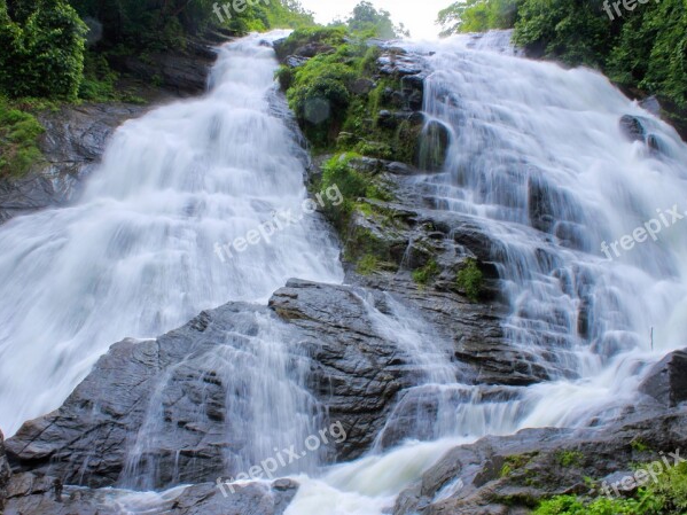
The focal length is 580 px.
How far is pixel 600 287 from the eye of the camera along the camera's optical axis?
10407 millimetres

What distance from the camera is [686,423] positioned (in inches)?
221

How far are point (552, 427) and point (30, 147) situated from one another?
43.6ft

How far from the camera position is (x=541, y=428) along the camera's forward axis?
21.1 ft

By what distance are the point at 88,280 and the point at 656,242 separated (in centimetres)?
1127

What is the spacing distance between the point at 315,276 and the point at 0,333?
563 cm

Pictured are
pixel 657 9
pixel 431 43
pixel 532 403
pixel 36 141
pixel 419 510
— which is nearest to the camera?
pixel 419 510

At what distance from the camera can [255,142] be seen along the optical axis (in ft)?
53.1

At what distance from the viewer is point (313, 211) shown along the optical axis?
13.4 m

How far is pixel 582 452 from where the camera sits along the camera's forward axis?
5438mm

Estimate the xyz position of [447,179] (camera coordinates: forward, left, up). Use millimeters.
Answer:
(13499, -2401, 1805)

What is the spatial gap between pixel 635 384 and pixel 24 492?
24.6ft

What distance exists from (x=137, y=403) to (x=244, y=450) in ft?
5.08

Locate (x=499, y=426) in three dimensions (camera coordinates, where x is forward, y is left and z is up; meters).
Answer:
(7.40, -1.96, -2.13)

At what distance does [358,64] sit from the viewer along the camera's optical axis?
55.5 feet

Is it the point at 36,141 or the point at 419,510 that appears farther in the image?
the point at 36,141

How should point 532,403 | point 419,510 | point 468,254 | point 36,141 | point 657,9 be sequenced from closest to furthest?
1. point 419,510
2. point 532,403
3. point 468,254
4. point 36,141
5. point 657,9

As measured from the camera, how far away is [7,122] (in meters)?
14.4

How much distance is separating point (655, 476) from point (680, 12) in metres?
17.0

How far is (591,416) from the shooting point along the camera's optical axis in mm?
7044

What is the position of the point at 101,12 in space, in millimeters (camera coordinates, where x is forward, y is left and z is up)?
(20619, 8884, 9013)

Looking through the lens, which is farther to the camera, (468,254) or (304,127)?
(304,127)

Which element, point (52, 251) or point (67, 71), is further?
point (67, 71)
